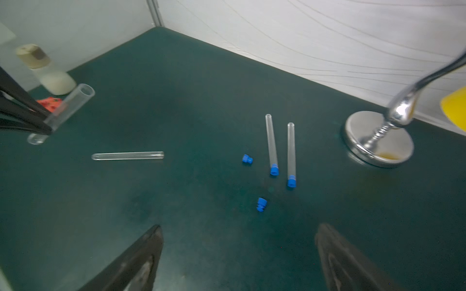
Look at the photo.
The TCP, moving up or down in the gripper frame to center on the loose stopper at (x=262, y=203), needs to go 14.9 cm down.
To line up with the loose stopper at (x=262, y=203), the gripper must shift right.
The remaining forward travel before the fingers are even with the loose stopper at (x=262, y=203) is 16.8 cm.
